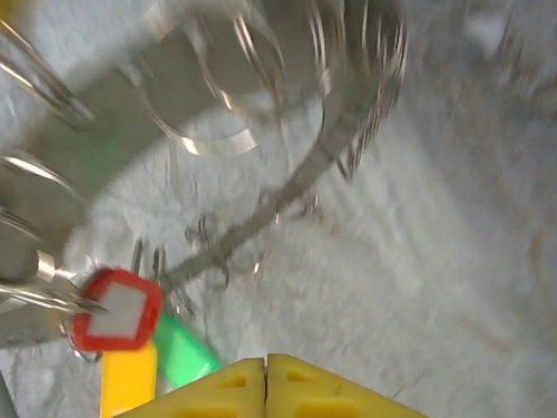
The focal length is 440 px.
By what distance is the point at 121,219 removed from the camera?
216mm

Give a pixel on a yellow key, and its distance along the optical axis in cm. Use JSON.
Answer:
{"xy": [128, 384], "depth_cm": 17.1}

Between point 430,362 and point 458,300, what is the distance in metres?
0.029

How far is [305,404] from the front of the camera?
0.071 metres

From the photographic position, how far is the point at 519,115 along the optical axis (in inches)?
8.19

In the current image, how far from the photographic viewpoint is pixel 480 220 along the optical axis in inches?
7.74

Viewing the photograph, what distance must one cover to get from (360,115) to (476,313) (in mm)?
105

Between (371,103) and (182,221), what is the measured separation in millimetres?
110

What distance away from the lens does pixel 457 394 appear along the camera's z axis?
0.584ft

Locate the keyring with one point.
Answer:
[115, 114]

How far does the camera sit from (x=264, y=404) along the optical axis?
70 mm

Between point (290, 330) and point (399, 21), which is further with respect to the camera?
point (399, 21)

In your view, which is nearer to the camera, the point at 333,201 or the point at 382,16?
the point at 333,201

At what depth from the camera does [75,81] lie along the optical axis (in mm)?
242

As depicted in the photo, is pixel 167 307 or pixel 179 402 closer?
pixel 179 402

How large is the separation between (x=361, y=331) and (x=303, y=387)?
0.392ft

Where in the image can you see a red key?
(120, 310)

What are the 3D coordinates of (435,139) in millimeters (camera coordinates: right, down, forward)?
(74, -33, 209)

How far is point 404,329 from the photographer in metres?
0.187

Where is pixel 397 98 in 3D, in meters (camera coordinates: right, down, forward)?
(0.058, -0.054, 0.217)

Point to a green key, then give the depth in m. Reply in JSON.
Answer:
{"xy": [184, 355], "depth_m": 0.186}
